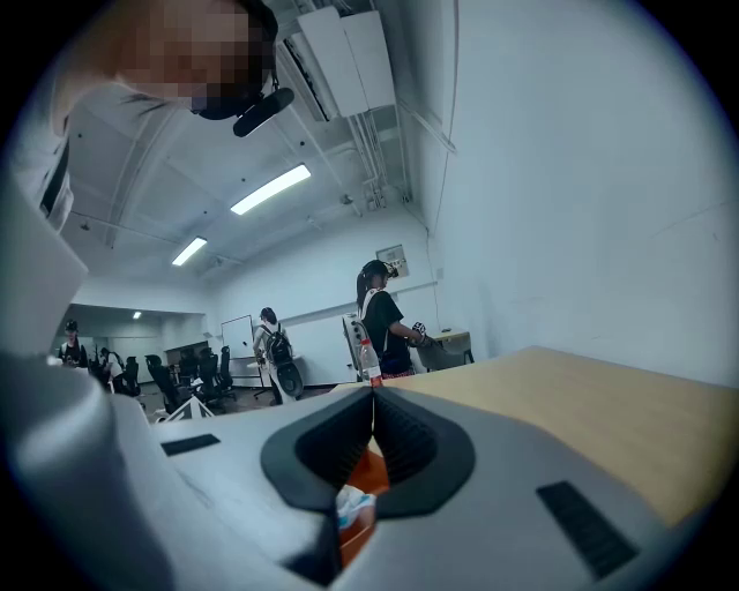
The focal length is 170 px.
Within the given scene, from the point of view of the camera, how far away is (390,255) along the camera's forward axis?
2.86 m

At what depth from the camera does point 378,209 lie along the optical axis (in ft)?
9.73

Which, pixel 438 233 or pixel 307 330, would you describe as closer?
pixel 438 233

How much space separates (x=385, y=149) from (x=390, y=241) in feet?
4.66

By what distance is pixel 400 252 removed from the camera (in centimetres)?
282.9

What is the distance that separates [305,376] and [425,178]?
12.549 feet

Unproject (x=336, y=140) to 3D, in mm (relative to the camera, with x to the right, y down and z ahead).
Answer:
(-466, -2033, 1768)

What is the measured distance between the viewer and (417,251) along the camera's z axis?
2761 millimetres

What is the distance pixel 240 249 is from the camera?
3081mm

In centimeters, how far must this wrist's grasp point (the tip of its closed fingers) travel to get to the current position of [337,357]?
313.4

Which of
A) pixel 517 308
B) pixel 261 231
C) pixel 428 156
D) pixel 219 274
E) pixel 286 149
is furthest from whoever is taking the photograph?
pixel 219 274

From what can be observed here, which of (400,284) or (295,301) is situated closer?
(400,284)

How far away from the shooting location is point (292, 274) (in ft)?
10.53

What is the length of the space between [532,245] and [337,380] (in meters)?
3.27

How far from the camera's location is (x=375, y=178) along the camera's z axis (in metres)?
2.25

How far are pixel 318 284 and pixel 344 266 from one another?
0.60 meters

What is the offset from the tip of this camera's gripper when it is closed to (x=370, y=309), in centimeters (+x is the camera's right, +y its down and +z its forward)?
(-1.4, 3.5, 117.5)

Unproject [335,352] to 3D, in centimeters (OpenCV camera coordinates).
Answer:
(-67.2, 98.0, 301.8)

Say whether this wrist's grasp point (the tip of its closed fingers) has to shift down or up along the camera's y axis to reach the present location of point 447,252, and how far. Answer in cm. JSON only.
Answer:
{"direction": "up", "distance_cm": 61.3}

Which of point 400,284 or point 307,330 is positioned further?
point 307,330

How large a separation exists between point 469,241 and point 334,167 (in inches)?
85.80

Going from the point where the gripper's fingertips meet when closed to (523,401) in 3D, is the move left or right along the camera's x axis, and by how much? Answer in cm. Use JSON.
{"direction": "right", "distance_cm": 39.4}

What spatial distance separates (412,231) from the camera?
2801mm

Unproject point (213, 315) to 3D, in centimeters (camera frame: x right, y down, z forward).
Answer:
(-427.0, 47.0, 369.4)

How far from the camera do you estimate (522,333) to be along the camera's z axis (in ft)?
2.62

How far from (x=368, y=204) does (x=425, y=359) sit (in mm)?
2608

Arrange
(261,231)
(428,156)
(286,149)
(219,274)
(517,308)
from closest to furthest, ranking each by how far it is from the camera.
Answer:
(517,308)
(428,156)
(286,149)
(261,231)
(219,274)
